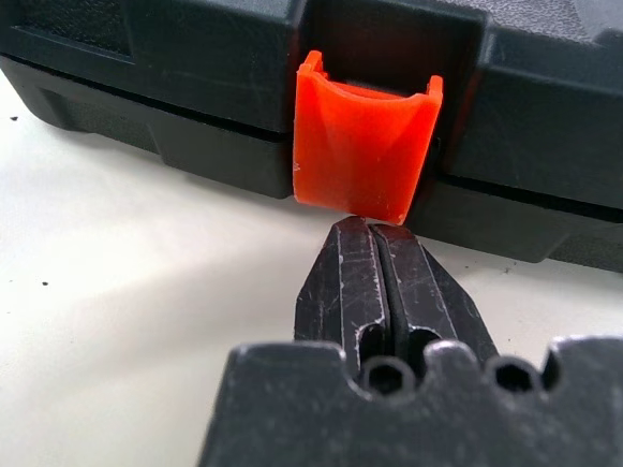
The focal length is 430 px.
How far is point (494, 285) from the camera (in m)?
0.111
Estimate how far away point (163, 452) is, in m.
0.087
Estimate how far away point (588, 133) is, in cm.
7.1
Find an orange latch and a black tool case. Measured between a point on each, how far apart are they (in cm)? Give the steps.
Orange latch: pixel (360, 140), depth ~ 8.0 cm
Black tool case: pixel (555, 161), depth ~ 7.6 cm
Offset in the image plane ~ 3.5 cm
Depth offset = 8.0 - 7.6 = 0.4 cm
Distance = sqrt(offset in the image plane**2 + depth offset**2) = sqrt(3.5**2 + 0.4**2) = 3.5 cm
